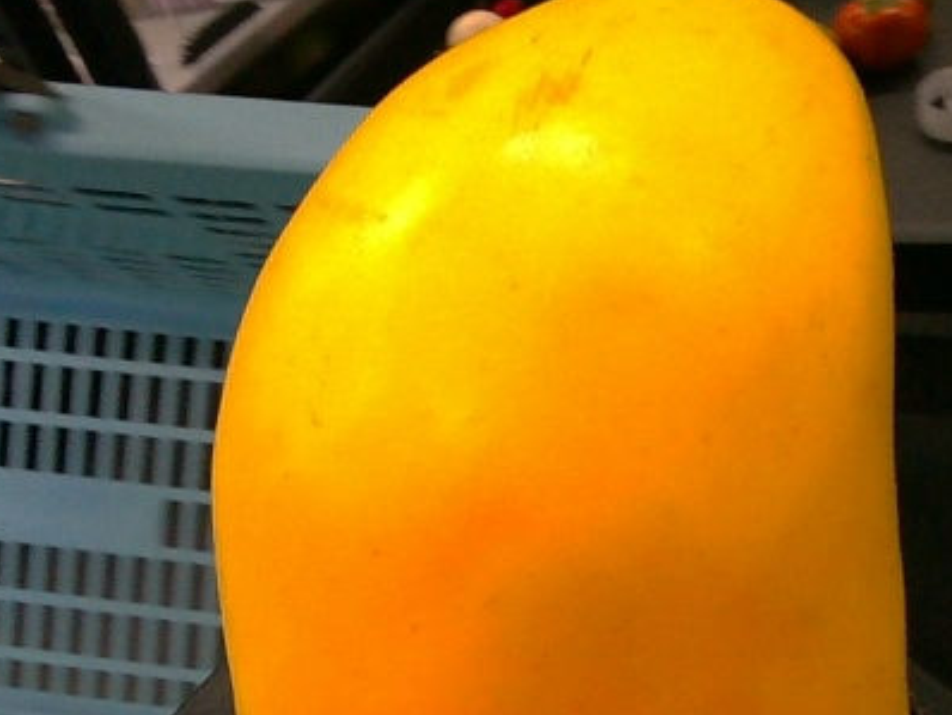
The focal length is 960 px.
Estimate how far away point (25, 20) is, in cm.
79.8
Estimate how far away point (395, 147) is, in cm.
6.9
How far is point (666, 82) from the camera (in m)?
0.07
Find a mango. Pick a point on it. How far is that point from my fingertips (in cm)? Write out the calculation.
Where the fingertips would meet: pixel (539, 653), depth ~ 10.0 cm
Mango: pixel (556, 529), depth ~ 6.1 cm
Forward = object depth - fingertip depth = 6.1 - 10.0 = -3.9 cm
Right of the fingertips ~ -0.2 cm
Down from the fingertips ~ -1.7 cm
Distance = sqrt(forward**2 + right**2 + down**2) = sqrt((-3.9)**2 + (-0.2)**2 + (-1.7)**2) = 4.3 cm
